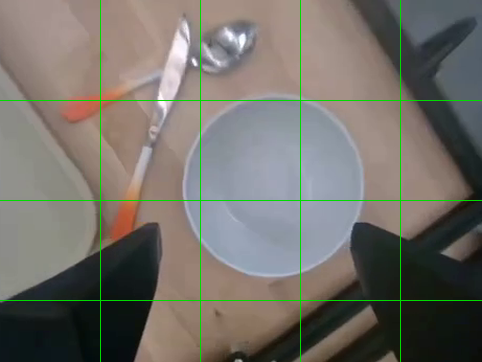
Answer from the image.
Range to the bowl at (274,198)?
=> ~33.3 cm.
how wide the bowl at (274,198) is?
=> ~15.6 cm.
